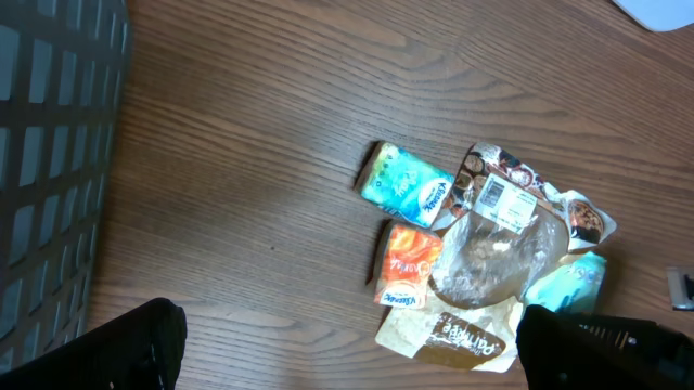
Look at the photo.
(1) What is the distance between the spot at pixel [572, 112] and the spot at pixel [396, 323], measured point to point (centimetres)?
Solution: 27.9
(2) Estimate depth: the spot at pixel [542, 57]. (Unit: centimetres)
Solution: 34.0
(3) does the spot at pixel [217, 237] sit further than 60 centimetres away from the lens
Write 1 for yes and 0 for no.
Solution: 0
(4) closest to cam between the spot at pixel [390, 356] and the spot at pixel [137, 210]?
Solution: spot at pixel [137, 210]
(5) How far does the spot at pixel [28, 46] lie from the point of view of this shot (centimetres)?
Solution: 13.6
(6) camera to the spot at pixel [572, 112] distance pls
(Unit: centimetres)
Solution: 35.7
